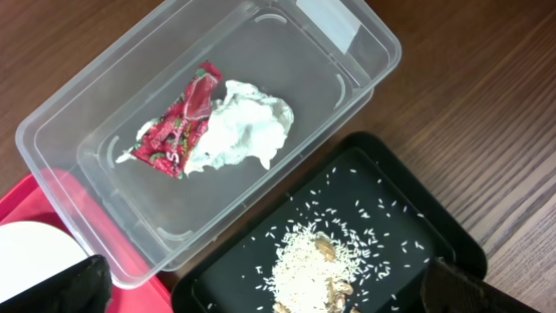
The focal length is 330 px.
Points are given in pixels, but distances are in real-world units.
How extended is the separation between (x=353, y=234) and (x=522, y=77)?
0.868 ft

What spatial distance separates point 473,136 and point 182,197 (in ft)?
1.098

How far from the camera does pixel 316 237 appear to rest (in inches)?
14.08

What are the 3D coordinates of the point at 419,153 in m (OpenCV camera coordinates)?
(0.157, -0.003, 0.369)

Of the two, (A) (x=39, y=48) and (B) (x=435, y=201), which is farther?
(A) (x=39, y=48)

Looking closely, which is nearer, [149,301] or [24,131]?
[24,131]

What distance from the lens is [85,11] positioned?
409 millimetres

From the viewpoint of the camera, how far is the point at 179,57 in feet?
1.253

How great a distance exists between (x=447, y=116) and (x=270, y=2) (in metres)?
0.250

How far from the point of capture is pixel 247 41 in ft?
1.292

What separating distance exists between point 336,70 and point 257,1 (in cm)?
13.1

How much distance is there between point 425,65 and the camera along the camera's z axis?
384 millimetres

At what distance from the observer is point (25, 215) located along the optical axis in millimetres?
368

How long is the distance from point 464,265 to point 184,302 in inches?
11.48

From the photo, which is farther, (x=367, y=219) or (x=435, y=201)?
(x=367, y=219)

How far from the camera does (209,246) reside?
14.22 inches

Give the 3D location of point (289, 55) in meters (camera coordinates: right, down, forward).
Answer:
(0.014, -0.121, 0.390)

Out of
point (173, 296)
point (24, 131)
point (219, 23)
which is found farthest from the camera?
point (219, 23)

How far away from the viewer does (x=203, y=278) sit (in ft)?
1.167

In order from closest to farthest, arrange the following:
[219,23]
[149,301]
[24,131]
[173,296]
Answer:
[24,131] < [173,296] < [149,301] < [219,23]

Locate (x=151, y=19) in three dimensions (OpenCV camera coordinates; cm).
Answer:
(-11.8, -12.8, 29.6)

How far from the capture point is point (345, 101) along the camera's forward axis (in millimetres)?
380

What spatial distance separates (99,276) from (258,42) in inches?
13.83
